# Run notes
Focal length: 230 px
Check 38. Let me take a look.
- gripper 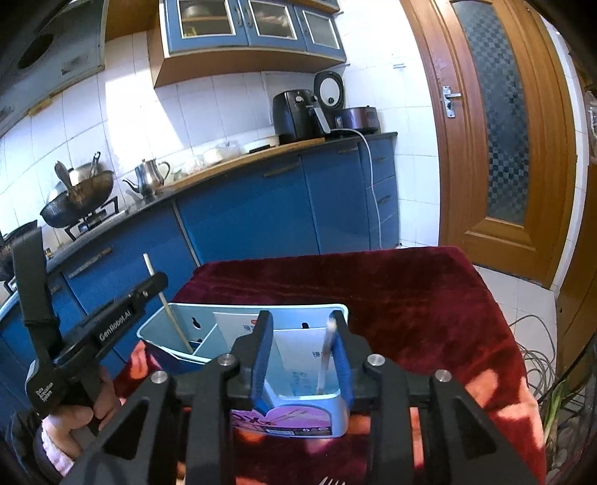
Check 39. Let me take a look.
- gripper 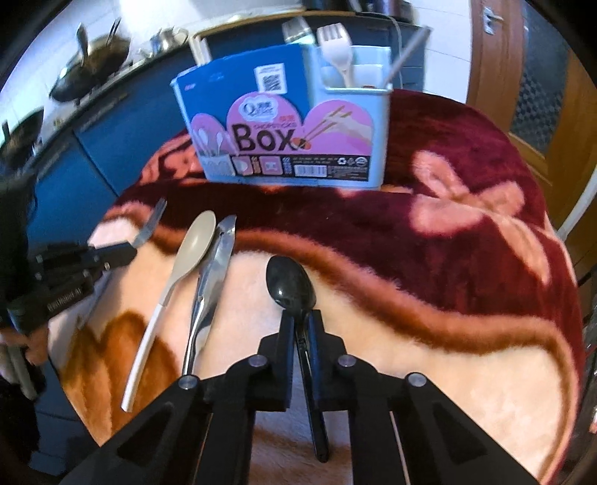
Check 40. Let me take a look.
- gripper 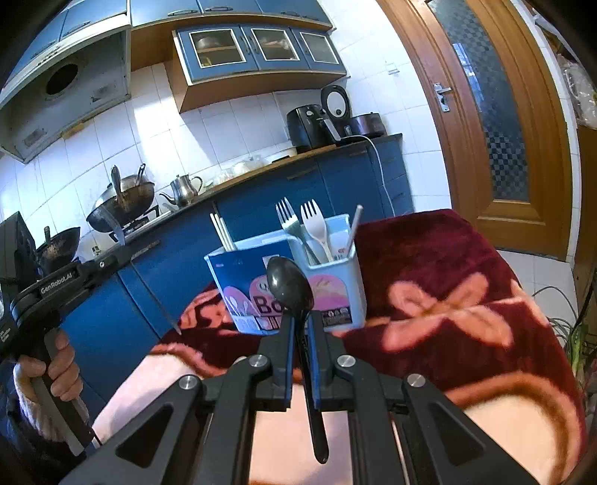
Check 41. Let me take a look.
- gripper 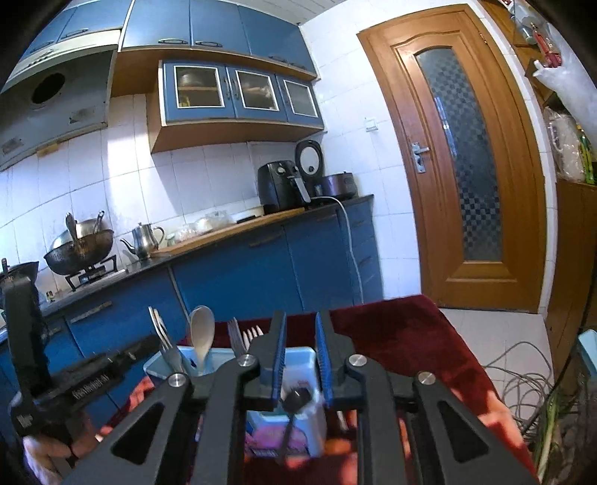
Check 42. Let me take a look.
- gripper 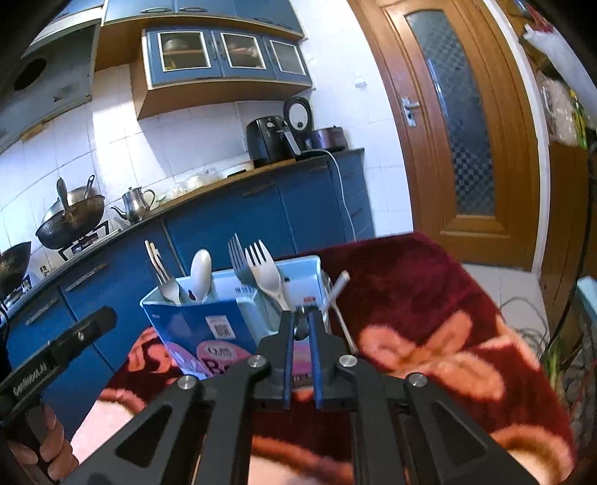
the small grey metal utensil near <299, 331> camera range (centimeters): 11.2
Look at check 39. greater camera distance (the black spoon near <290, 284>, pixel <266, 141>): pixel <266, 141>
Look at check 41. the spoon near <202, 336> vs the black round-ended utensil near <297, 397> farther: spoon
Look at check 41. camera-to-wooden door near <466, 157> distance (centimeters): 89.5
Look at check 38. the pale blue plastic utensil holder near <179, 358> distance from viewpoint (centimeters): 14.0
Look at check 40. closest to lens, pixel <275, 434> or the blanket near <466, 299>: pixel <275, 434>
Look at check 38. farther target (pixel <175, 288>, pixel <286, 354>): pixel <175, 288>
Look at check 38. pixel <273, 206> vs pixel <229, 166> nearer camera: pixel <229, 166>
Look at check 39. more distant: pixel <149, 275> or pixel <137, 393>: pixel <149, 275>
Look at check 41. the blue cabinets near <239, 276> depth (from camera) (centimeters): 76.7
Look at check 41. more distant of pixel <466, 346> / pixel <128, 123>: pixel <128, 123>
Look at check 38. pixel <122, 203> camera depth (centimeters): 77.7
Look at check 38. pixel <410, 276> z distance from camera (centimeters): 33.5
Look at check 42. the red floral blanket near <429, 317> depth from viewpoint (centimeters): 23.4
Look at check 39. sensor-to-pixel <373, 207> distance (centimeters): 16.1
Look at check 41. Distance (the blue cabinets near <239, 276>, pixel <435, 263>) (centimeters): 113.4
